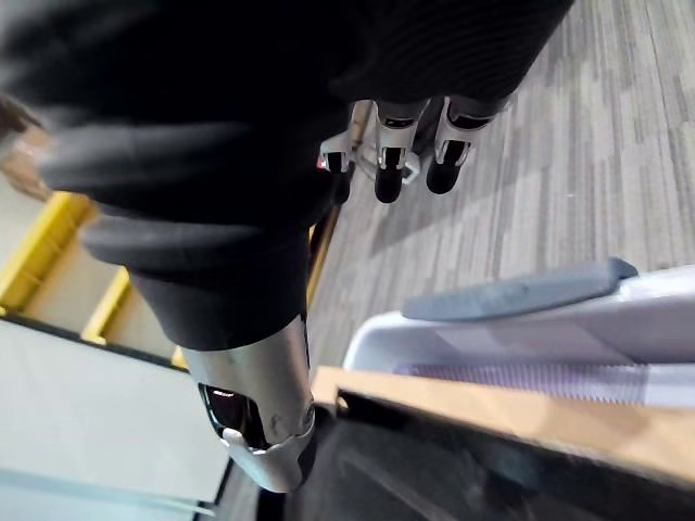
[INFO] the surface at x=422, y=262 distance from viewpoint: 118.8 cm
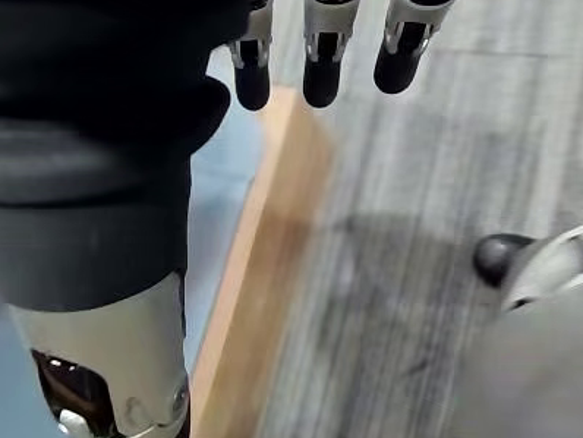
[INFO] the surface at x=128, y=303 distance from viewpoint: 6.2 cm
